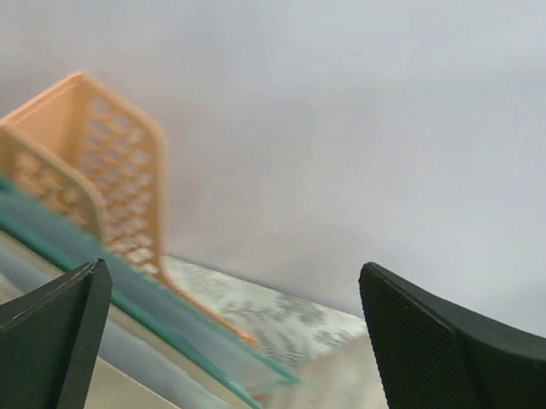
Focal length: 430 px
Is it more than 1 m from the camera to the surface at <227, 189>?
no

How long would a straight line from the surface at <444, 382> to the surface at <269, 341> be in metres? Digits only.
0.522

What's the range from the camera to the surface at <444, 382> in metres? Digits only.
0.091

